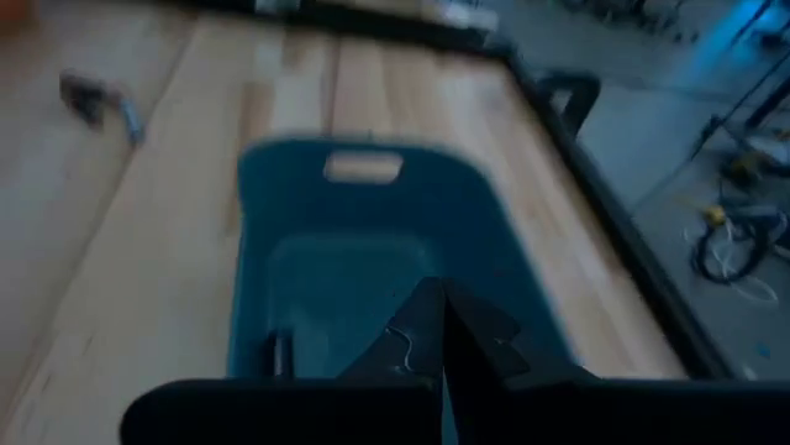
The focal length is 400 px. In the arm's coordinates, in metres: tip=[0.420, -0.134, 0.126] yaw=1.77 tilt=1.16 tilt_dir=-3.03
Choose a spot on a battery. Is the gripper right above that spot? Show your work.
Battery: at (278, 352)
Spot straight below the gripper: (362, 443)
Error right in the picture ≈ -0.049 m
Error up in the picture ≈ 0.039 m
Picture right, in the arm's axes = (cos(yaw), sin(yaw)) = (cos(1.77), sin(1.77)) = (-0.198, 0.980)
Picture up, in the arm's axes = (-sin(yaw), cos(yaw)) = (-0.980, -0.198)
Move = error right × picture right + error up × picture up = -0.049 × (-0.198, 0.980) + 0.039 × (-0.980, -0.198) = (-0.029, -0.056) m
Goal = tip + move = (0.420, -0.134) + (-0.029, -0.056) = (0.391, -0.190) m
Distance to move = √((-0.029)² + (-0.056)²) = 0.063 m
Lined up (within 0.02 m)? 0.063 ≥ 0.02, so no
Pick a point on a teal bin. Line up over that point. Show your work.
Teal bin: at (359, 249)
Spot straight below the gripper: (362, 443)
Error right in the picture ≈ -0.011 m
Error up in the picture ≈ 0.122 m
Picture right, in the arm's axes = (cos(yaw), sin(yaw)) = (cos(1.77), sin(1.77)) = (-0.198, 0.980)
Picture up, in the arm's axes = (-sin(yaw), cos(yaw)) = (-0.980, -0.198)
Move = error right × picture right + error up × picture up = -0.011 × (-0.198, 0.980) + 0.122 × (-0.980, -0.198) = (-0.117, -0.035) m
Goal = tip + move = (0.420, -0.134) + (-0.117, -0.035) = (0.303, -0.169) m
Distance to move = √((-0.117)² + (-0.035)²) = 0.122 m
Lined up before the move (within 0.02 m)? 0.122 ≥ 0.02, so no
